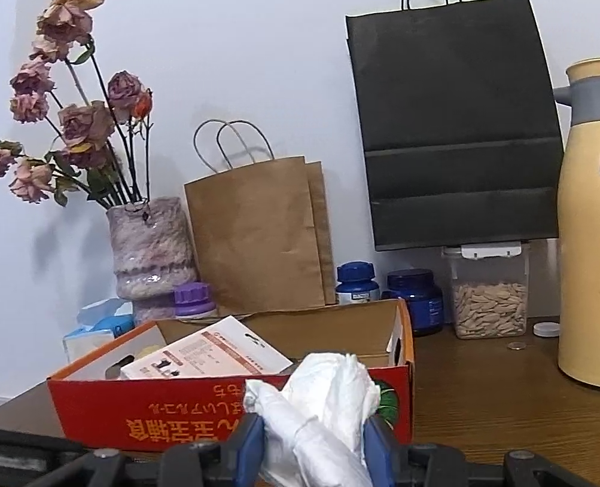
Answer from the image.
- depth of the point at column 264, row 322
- 549 millimeters
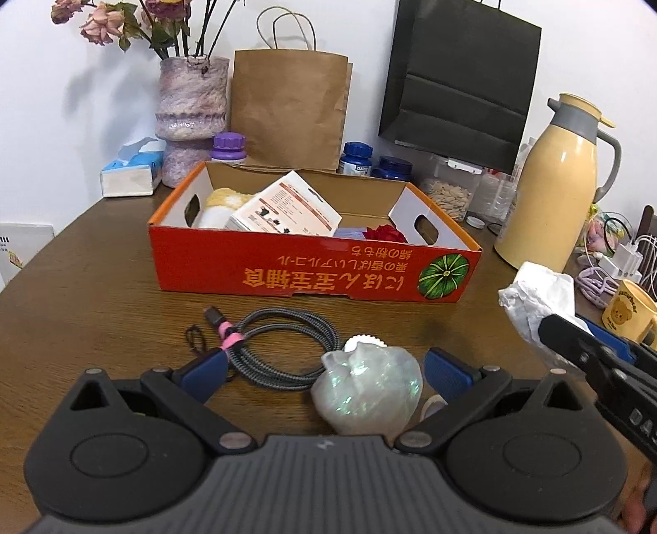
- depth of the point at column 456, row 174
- 534 millimeters
